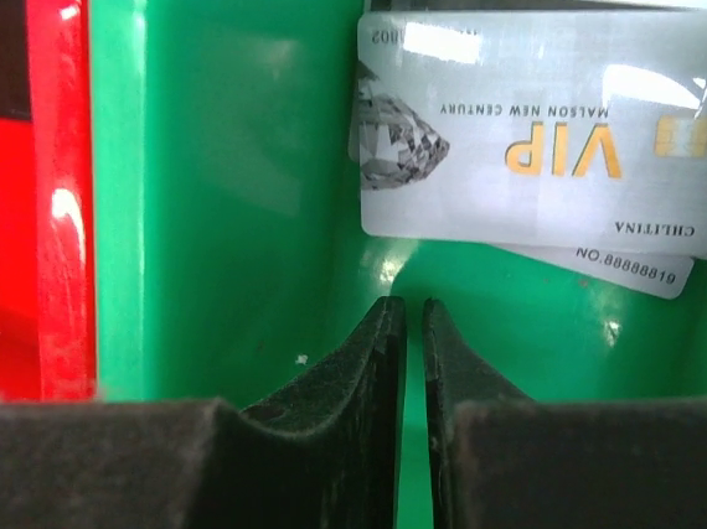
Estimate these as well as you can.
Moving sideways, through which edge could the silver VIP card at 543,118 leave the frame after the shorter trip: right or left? Right
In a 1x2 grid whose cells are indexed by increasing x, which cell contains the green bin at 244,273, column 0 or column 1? Column 0
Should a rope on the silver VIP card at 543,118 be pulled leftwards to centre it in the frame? Yes
